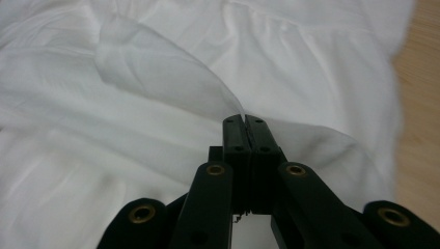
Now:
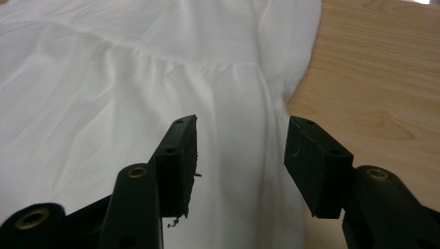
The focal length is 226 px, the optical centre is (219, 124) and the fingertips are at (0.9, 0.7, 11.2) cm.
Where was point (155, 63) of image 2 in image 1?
[268, 22]
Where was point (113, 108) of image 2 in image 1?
[235, 54]
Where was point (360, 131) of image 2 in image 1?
out of view
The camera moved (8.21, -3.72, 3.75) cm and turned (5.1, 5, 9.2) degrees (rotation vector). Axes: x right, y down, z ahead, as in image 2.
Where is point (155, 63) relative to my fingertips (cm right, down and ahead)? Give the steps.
Same point in image 1: (268, 22)
Lens distortion: small
With the camera's turn undone = (268, 22) rotated by (-5.1, -5, -9.2) degrees = (232, 42)
Parallax in x = 232 - 155 = 77 px
Pixels from centre = 232 - 219 = 13 px
Depth = (focal length · move right - pixels from centre · move ahead) / parallax = (226 · 8.21 - 13 · 3.75) / 77 = (1855.46 - 48.75) / 77 = 1806.71 / 77 = 23.5 cm
Right of the camera = (x - centre x) · depth / focal length = (155 - 219) · 23.5 / 226 = -6.7 cm
Down from the camera = (y - centre y) · depth / focal length = (63 - 124) · 23.5 / 226 = -6.3 cm
Offset = (right, down, depth) - fingertips = (-6.7, -6.3, 23.5) - (0.9, 0.7, 11.2) = (-7.6, -7.0, 12.3) cm
Between the fingers? no
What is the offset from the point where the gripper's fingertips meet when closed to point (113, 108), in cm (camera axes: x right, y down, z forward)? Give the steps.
Same point in image 1: (235, 54)
Lens distortion: small
With the camera's turn undone = (235, 54) rotated by (-5.1, -5, -9.2) degrees = (206, 75)
Parallax in x = 206 - 113 = 93 px
Pixels from centre = 206 - 219 = -13 px
Depth = (focal length · move right - pixels from centre · move ahead) / parallax = (226 · 8.21 - (-13) · 3.75) / 93 = (1855.46 - (-48.75)) / 93 = 1904.21 / 93 = 20.5 cm
Right of the camera = (x - centre x) · depth / focal length = (113 - 219) · 20.5 / 226 = -9.6 cm
Down from the camera = (y - centre y) · depth / focal length = (108 - 124) · 20.5 / 226 = -1.5 cm
Offset = (right, down, depth) - fingertips = (-9.6, -1.5, 20.5) - (0.9, 0.7, 11.2) = (-10.5, -2.2, 9.3) cm
Between the fingers? no
